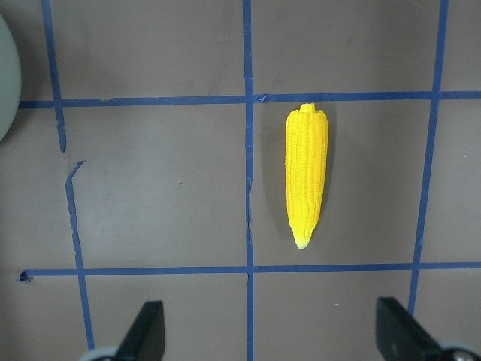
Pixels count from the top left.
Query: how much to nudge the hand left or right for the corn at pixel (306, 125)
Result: In the left-right direction, the corn is displaced from the claw by 60 mm right.
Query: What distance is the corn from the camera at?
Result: The camera's distance to the corn comes out to 405 mm.
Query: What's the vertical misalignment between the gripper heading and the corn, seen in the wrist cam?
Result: The up/down offset of the corn from the tool axis, in the gripper's own frame, is 96 mm up.
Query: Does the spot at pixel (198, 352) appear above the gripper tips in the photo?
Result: No.
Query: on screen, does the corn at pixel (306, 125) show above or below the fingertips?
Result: The corn at pixel (306, 125) appears above the fingertips in the image.
